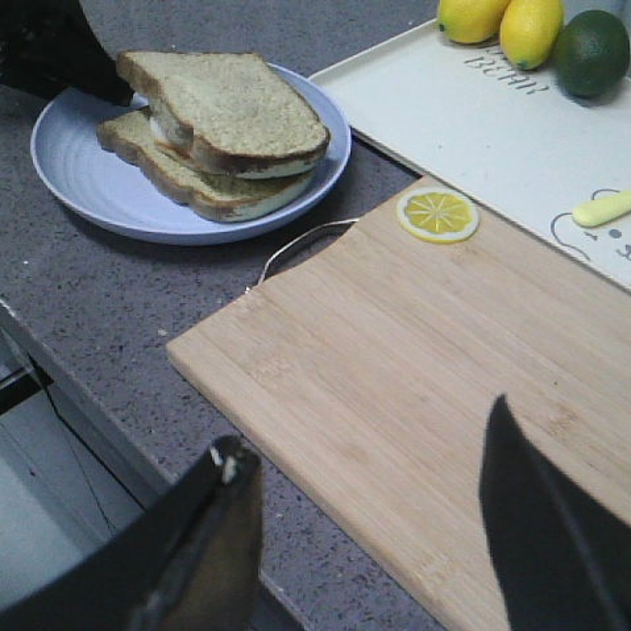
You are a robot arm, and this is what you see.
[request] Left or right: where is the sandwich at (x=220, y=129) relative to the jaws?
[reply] Left.
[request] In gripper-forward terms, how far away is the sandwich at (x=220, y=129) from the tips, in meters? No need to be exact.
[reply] 0.34 m.
